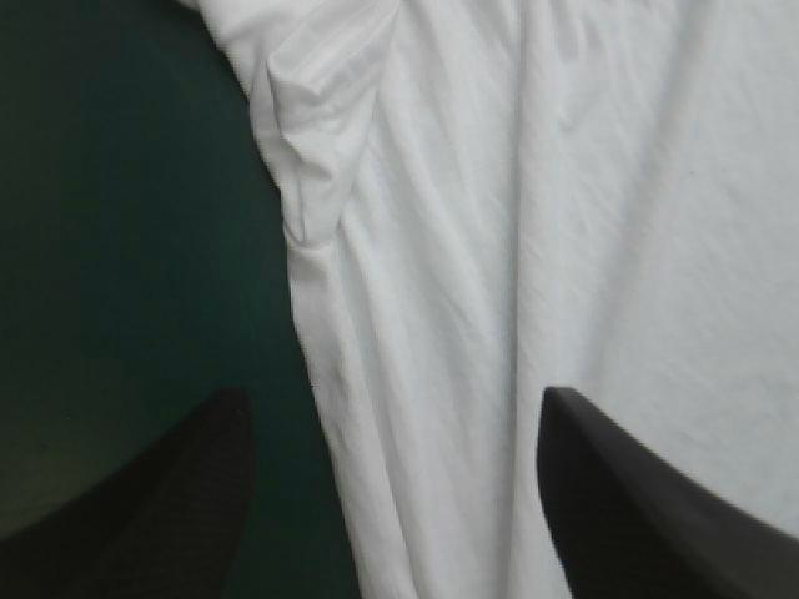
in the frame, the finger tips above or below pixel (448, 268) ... below
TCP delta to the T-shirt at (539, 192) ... 0.059 meters right / 0.012 meters up / 0.144 meters forward
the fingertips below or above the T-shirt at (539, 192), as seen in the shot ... below
